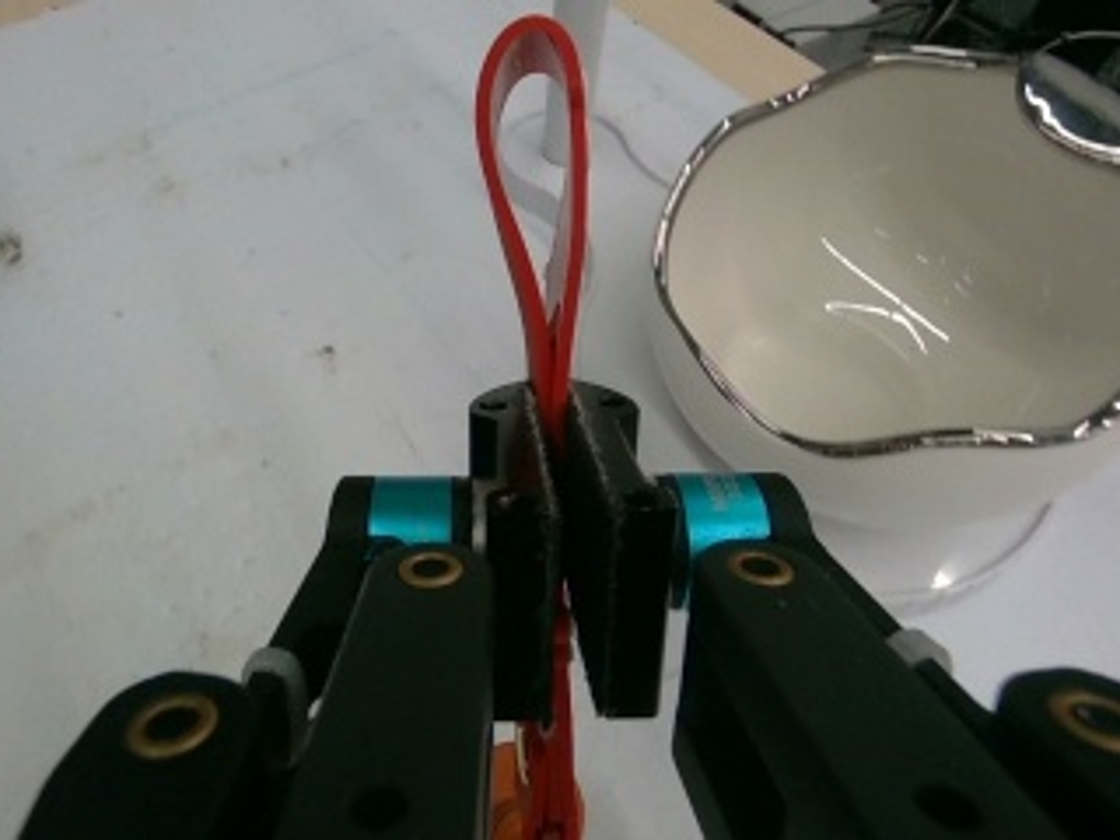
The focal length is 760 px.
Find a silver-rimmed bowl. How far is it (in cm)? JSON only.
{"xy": [936, 278], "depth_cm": 24.3}
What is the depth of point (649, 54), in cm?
39.4
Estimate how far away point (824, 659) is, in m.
0.059
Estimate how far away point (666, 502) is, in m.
0.078
